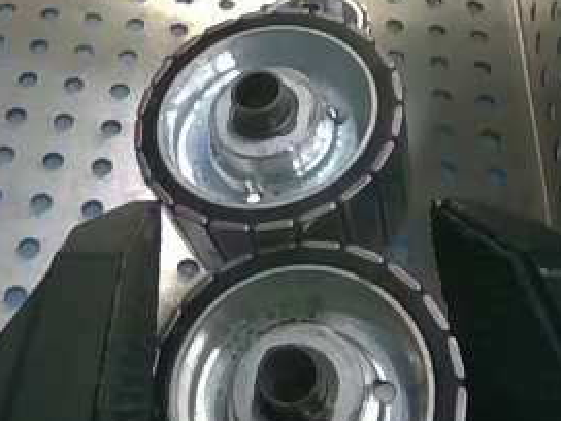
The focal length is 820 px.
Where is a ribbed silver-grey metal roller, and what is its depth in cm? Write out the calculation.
Pixel: (273, 126)
Edges: (136, 148), (403, 122)
Apparent size = √((403 - 136)² + (148 - 122)²) = 268 px
True size ≈ 4.0 cm
Depth = focal length · true size / apparent size = 820 · 4.0 / 268 = 12.2 cm
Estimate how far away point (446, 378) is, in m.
0.094
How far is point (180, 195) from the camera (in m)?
0.118
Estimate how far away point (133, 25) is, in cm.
27.7
